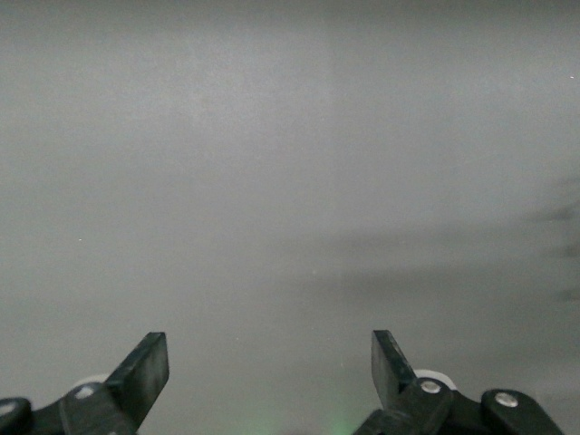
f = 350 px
[request] Is the surface at column 493, row 81 further back in the scene than the surface at column 512, row 376? True or false?
[reply] False.
[request] What depth does the camera see the surface at column 8, row 198 at? Tell me briefly.
[reply] Roughly 0.577 m from the viewpoint.
[request] Let me know the depth of the surface at column 518, row 165. Tell me briefly.
[reply] Maybe 0.563 m.
